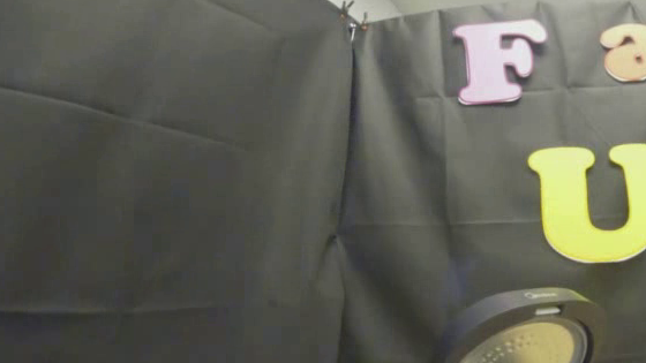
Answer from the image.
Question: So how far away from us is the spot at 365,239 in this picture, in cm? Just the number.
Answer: 104.4

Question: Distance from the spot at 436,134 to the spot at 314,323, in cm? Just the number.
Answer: 70.5

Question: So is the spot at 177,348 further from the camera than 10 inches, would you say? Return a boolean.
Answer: true

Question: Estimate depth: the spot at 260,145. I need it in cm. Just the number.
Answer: 96.7

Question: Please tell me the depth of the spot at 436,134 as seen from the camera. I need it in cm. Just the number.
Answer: 102.4

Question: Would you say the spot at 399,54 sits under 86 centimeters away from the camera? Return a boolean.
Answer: false

